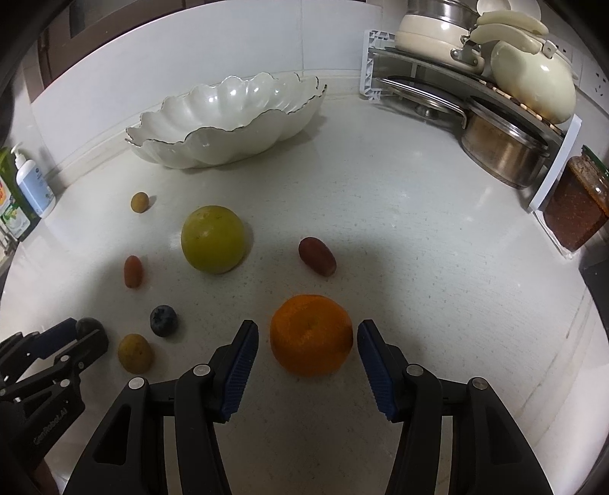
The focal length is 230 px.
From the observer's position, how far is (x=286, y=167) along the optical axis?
241mm

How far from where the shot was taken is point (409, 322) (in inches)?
5.63

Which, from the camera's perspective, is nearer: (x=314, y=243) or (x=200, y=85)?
(x=314, y=243)

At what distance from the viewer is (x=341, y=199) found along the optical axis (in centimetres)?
21.0

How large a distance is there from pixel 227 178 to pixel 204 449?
0.802ft

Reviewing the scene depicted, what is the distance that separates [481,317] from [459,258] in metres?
0.06

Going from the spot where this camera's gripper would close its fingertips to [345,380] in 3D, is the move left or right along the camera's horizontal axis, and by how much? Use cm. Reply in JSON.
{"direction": "right", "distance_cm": 2.1}

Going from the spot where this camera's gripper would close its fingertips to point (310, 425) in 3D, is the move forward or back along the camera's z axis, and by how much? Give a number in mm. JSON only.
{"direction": "back", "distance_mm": 21}

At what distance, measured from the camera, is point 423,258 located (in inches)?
6.79

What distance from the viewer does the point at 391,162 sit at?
0.25 m

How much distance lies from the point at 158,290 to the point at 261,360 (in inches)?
3.95

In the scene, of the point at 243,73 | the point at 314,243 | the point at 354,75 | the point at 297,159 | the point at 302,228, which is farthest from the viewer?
the point at 354,75

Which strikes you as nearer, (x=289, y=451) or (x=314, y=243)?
(x=289, y=451)

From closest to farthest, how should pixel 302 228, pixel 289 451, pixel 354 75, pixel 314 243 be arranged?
pixel 289 451 < pixel 314 243 < pixel 302 228 < pixel 354 75

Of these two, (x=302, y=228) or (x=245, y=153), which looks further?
(x=245, y=153)

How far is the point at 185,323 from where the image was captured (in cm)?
14.3

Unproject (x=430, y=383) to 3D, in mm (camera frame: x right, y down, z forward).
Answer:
(39, 39, 61)

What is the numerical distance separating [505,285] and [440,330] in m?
0.09

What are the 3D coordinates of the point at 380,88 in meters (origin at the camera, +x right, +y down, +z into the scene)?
(0.156, -0.367, 0.383)

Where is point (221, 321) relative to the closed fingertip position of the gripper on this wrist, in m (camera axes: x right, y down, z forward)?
(-0.058, 0.004, 0.016)

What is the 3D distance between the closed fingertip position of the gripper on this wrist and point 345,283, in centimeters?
4.5

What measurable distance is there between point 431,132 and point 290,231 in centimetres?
33.4

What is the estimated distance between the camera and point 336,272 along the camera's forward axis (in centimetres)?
16.6

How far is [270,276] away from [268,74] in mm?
377

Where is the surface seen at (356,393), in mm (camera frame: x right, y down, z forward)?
(29, 77, 119)

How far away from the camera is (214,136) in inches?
6.93

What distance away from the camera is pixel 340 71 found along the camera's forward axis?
38.2 centimetres
